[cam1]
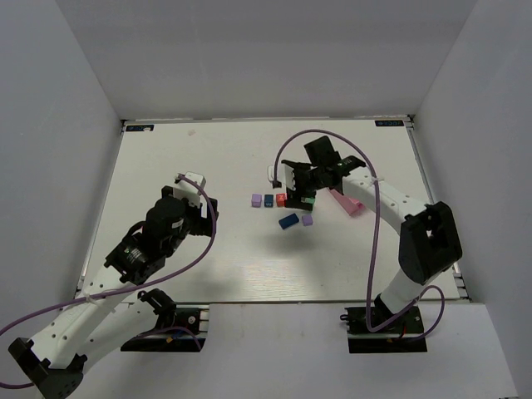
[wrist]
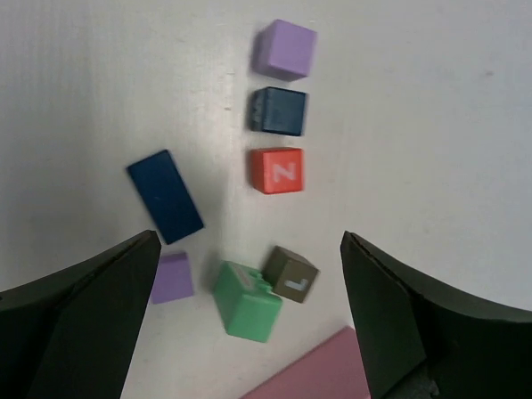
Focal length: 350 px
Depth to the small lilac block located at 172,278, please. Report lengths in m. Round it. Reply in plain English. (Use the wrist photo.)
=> It's about 0.24 metres away.
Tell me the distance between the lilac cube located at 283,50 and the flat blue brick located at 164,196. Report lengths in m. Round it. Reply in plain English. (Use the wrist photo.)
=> About 0.12 metres.
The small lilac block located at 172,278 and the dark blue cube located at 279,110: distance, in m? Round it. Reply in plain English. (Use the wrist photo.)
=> It comes to 0.14 metres.
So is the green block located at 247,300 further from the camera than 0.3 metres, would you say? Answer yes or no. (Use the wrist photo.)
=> no
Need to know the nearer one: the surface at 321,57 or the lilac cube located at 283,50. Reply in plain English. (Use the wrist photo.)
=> Should be the lilac cube located at 283,50.
